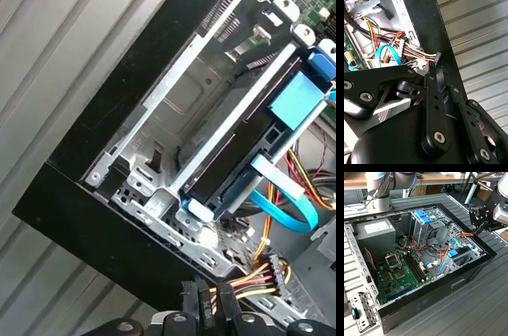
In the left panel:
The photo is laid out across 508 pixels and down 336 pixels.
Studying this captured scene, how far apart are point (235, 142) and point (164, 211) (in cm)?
6.0

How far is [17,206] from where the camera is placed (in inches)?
6.81

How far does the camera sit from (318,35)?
291 millimetres

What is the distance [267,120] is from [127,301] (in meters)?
0.29

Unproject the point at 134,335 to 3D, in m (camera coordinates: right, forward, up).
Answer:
(-0.010, 0.101, -0.053)

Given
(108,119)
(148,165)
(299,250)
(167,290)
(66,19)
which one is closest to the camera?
(108,119)

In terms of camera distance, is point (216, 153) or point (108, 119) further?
point (216, 153)

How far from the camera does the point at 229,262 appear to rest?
0.19 meters

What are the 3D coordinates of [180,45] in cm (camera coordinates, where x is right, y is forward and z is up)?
(0.6, 15.5, 5.8)

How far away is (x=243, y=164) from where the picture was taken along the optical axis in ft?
0.62

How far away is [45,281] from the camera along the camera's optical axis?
1.242 feet

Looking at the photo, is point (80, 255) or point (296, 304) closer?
point (80, 255)

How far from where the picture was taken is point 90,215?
0.17 metres

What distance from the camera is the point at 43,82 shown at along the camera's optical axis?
1.085 ft

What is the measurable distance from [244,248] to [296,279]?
0.05 m

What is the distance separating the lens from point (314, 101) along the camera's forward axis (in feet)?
0.58

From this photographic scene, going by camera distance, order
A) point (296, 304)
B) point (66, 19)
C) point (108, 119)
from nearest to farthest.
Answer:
1. point (108, 119)
2. point (296, 304)
3. point (66, 19)

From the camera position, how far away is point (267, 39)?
20.7 cm

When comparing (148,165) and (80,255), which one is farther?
(148,165)

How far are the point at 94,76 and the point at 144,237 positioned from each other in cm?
20.9

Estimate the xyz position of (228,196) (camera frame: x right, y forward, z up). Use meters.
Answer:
(0.038, 0.197, -0.018)

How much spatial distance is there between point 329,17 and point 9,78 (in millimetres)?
310

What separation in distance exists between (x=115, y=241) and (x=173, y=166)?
0.10 m
